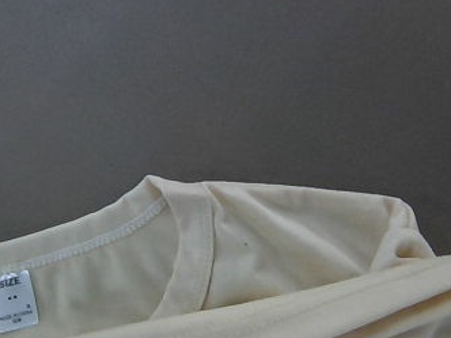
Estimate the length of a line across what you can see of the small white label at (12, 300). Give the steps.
Actual size ≈ 2.6 cm
Edge pixels: (8, 275), (18, 328)
Size in pixels = √((18 − 8)² + (328 − 275)²) = 54 px
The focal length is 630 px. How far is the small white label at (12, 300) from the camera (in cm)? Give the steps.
Distance from the camera = focal length × actual size / size in pixels = 630 × 2.6 / 54 = 30.3 cm
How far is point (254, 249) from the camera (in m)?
0.286
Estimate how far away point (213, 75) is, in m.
0.297
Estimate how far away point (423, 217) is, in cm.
27.6
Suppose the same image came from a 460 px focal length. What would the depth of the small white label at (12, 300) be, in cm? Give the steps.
Distance from the camera = focal length × actual size / size in pixels = 460 × 2.6 / 54 = 22.1 cm
